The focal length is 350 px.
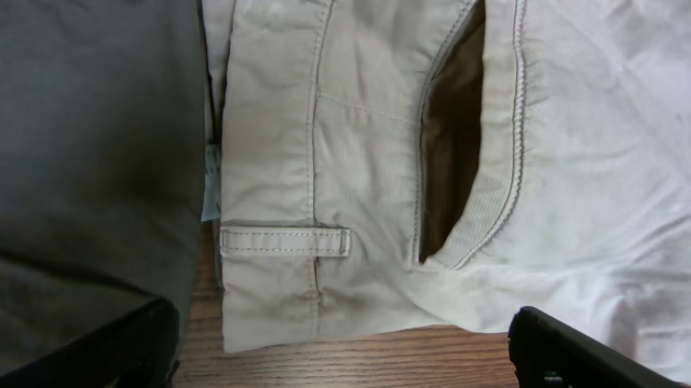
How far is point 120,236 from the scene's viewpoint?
14.2 centimetres

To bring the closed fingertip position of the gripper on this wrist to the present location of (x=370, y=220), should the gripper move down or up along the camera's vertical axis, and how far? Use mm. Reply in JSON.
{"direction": "up", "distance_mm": 21}

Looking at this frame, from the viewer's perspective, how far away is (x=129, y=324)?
7.5cm

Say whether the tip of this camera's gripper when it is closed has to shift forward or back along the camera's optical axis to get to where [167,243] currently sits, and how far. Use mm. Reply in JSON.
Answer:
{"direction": "forward", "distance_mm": 54}

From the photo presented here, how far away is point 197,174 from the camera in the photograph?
5.99 inches

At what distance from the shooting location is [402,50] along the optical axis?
0.176 m

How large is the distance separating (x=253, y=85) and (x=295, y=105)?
0.83 inches

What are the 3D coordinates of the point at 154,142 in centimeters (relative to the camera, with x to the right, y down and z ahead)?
(-7.9, -2.1, 14.3)

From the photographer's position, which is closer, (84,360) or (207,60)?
(84,360)

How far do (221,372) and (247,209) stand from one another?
0.317ft

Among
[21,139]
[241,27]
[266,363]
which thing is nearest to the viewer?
[21,139]

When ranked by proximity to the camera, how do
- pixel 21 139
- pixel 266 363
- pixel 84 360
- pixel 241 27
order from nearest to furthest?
1. pixel 84 360
2. pixel 21 139
3. pixel 241 27
4. pixel 266 363

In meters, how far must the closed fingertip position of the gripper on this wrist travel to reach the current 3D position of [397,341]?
0.133

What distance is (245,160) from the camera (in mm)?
163

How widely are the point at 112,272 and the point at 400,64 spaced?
0.160 m

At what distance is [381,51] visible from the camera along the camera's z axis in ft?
0.575

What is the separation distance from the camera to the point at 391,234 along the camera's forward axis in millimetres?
179

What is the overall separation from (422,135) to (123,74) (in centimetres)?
13.5

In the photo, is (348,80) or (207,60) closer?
(207,60)

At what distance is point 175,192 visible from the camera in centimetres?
14.9

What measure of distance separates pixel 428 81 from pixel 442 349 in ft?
0.533

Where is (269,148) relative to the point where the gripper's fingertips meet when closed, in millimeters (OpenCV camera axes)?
(-35, -56, 69)

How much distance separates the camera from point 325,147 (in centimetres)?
17.1

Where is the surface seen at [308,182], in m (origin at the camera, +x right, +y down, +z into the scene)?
(-0.018, -0.006, 0.168)

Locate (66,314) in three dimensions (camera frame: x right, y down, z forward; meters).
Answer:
(-0.105, 0.045, 0.130)

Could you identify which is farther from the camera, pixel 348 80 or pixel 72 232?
pixel 348 80

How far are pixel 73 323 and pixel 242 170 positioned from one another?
8.7cm
